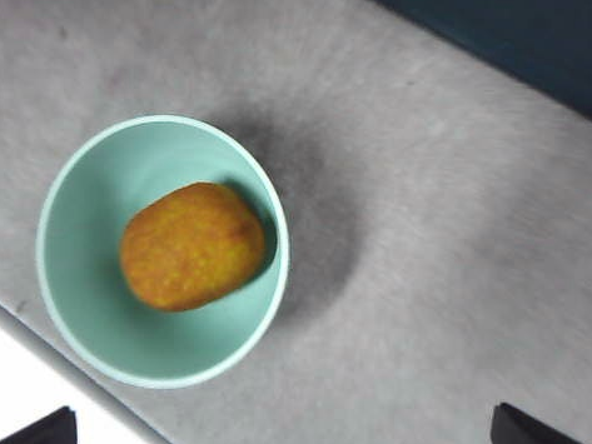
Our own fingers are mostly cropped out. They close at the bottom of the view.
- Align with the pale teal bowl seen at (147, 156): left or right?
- Left.
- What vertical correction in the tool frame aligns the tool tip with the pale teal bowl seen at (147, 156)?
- 32 millimeters up.
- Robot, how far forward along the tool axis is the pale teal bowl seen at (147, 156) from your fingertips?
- 172 millimeters.
